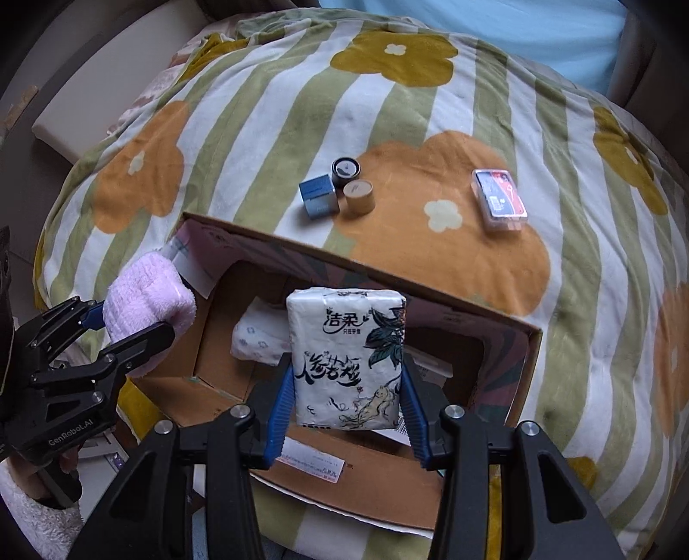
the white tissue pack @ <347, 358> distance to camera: 99 millimeters.
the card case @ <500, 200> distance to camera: 248 millimeters.
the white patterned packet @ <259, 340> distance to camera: 222 millimeters.
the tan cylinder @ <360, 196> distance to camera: 258 millimeters.
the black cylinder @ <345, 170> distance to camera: 275 millimeters.
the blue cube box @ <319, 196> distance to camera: 261 millimeters.
